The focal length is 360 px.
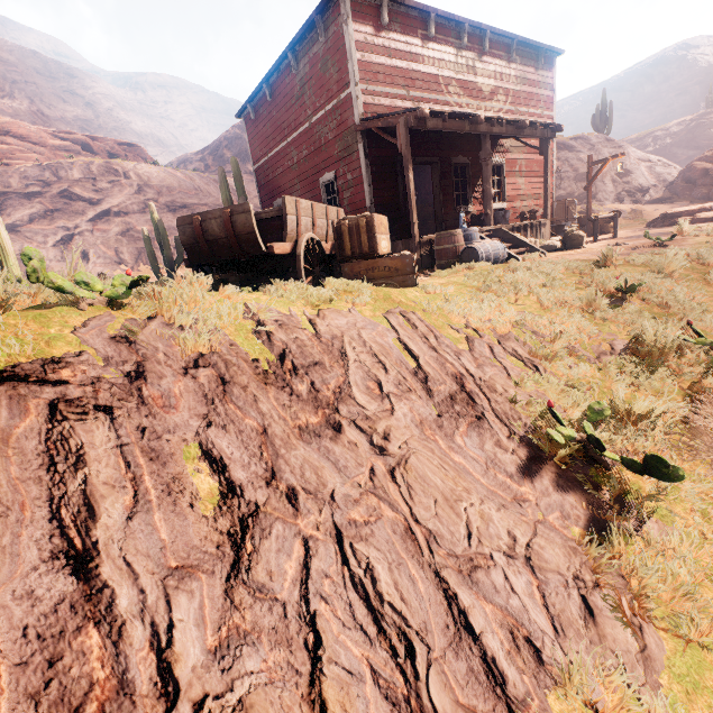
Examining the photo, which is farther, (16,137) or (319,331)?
(16,137)

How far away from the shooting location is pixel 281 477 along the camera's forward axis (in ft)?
6.23

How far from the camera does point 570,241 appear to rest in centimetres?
1101

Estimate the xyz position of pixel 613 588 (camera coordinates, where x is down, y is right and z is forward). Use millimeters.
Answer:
(1370, 1515, 2112)

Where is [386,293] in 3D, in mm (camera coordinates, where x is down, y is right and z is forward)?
(-723, 349, 4133)

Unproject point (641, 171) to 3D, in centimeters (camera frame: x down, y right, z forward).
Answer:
(-1560, 2403, 3025)

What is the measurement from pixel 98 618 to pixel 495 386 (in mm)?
3181

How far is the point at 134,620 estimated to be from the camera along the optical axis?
1.22m

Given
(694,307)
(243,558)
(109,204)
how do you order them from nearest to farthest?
(243,558), (694,307), (109,204)

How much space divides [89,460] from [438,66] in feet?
45.1

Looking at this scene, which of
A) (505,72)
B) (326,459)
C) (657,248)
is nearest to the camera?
(326,459)

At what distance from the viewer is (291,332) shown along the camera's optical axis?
9.44ft

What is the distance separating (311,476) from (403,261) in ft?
12.6

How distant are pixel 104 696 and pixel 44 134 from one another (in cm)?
5461

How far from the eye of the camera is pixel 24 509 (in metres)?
1.24

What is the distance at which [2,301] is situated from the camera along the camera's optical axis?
6.65ft

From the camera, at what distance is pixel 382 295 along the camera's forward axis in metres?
4.09

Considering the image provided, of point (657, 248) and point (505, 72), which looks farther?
point (505, 72)

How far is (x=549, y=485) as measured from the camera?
8.82ft

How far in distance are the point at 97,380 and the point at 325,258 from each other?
15.2ft

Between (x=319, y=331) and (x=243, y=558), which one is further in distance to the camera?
(x=319, y=331)

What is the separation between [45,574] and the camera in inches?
45.8

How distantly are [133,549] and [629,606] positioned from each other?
2.61 meters
